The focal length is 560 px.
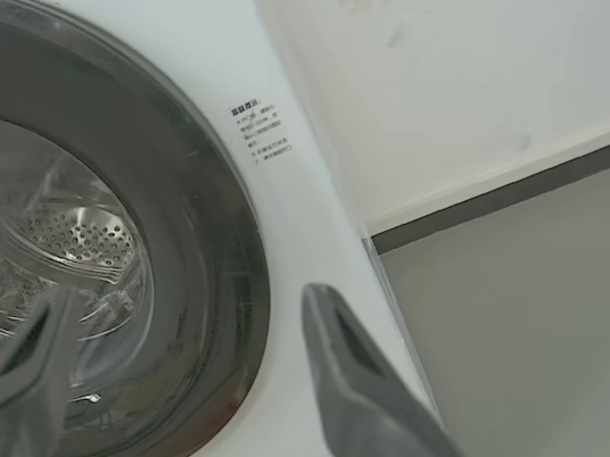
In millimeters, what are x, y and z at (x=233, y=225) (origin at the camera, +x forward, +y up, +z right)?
(409, 2, -52)

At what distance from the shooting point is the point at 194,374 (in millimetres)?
479

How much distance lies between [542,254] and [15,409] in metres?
0.997

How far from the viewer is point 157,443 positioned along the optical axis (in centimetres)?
51.0

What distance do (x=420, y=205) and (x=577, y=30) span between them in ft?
1.178

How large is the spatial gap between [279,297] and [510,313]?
1.714 feet

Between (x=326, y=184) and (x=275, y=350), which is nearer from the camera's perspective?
(x=326, y=184)

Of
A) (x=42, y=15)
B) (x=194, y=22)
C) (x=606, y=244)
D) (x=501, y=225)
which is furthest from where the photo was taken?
(x=501, y=225)

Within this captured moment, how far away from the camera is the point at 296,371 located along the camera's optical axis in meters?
0.523

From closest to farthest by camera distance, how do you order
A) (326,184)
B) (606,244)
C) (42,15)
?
1. (42,15)
2. (326,184)
3. (606,244)

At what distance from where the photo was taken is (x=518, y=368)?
802 millimetres

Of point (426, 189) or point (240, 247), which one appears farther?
point (426, 189)

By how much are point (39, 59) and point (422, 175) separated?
0.825 metres

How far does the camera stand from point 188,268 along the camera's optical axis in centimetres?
43.9

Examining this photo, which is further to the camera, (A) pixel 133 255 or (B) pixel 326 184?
(A) pixel 133 255

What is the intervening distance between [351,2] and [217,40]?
62.3cm

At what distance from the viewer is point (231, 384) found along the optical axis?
47.5 cm

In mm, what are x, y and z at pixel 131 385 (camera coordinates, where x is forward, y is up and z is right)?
(506, -150, -163)

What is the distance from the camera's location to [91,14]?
373 millimetres

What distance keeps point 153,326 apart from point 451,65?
730 millimetres

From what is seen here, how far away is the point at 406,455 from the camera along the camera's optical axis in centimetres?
7.7

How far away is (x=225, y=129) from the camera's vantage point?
417mm

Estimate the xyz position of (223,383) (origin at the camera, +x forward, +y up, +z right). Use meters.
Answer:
(0.475, -0.134, -0.070)
